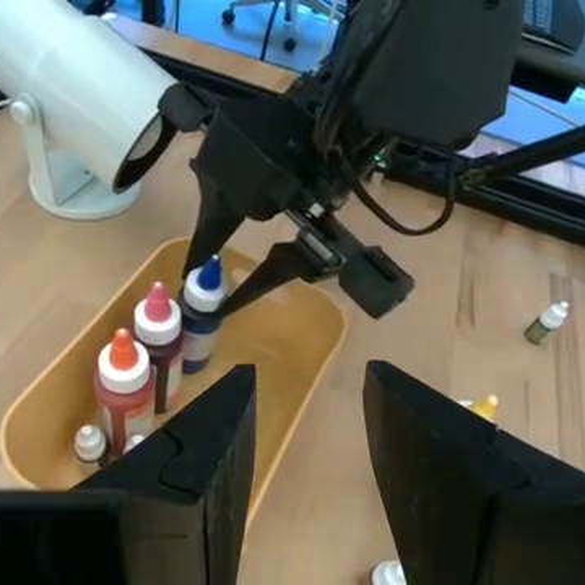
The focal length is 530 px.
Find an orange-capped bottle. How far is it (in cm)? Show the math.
Pixel: (125, 382)
Endpoints: (96, 396), (155, 383)
Apparent size = sqrt((155 - 96)^2 + (396 - 383)^2) = 60 px
Actual size: about 3.3 cm
Depth = focal length * actual size / apparent size = 530 * 3.3 / 60 = 29.1 cm
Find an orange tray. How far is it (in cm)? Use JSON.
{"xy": [281, 335], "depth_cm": 41.1}
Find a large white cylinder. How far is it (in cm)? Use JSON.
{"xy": [51, 54], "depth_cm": 39.1}
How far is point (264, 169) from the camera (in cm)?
24.8
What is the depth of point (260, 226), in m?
0.53
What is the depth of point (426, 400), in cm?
8.5
